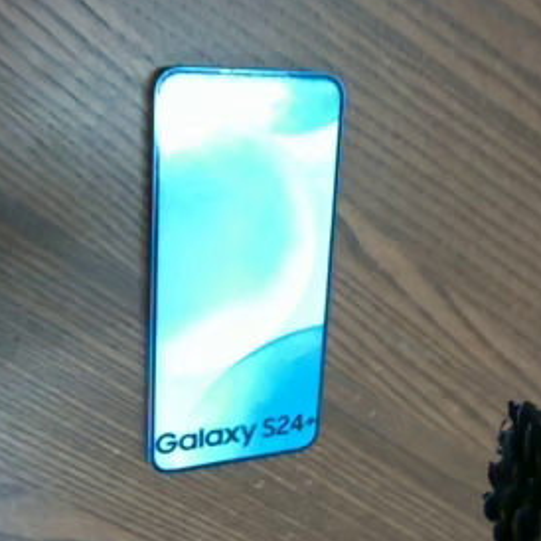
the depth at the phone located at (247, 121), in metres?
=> 0.237 metres.
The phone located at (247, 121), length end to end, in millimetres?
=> 156 millimetres.
